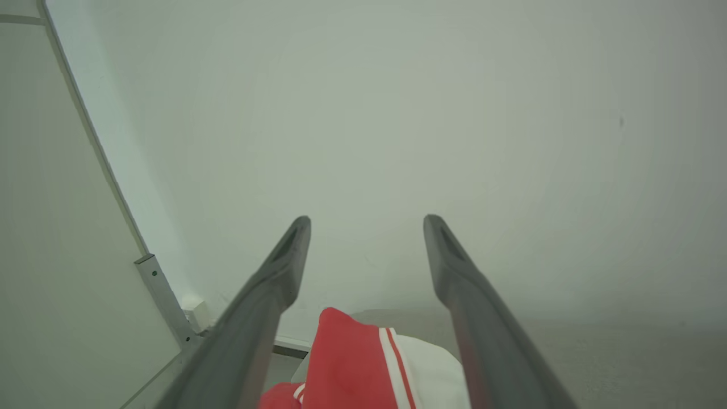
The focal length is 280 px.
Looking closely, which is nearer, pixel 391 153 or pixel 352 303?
pixel 391 153

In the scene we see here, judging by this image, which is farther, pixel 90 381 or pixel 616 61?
pixel 90 381

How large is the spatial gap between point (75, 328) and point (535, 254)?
93.3 centimetres

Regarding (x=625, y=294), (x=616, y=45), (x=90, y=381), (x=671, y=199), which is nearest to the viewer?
(x=616, y=45)

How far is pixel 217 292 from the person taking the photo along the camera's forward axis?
782 mm

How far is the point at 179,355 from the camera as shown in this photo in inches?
30.01

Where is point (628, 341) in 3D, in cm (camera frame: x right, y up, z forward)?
(31.5, -15.0, 31.4)

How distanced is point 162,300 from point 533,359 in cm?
87.7

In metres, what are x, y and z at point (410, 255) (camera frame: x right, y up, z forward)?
(0.089, -0.076, 0.537)

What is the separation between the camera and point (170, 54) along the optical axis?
1.807 ft

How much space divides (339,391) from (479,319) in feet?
0.537

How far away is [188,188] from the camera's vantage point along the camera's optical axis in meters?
0.672

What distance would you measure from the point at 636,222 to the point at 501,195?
0.634 ft

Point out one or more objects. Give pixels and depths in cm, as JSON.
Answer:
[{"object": "drilled metal rail", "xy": [164, 298], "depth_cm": 70.6}]

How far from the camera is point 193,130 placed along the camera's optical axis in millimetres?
603

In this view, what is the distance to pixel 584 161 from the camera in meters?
0.388

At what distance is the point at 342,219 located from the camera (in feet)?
1.829

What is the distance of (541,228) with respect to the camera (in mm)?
439
